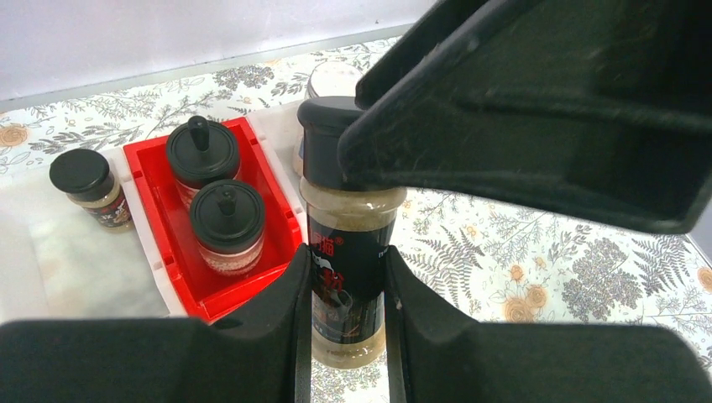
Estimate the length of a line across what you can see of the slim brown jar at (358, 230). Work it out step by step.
Real size ≈ 3.0 cm
Edges: (308, 235), (392, 228)
Size in pixels = √((392 − 308)² + (235 − 228)²) = 84 px
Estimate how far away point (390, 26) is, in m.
0.634
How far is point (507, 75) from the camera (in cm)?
7.8
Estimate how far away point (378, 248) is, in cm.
12.8
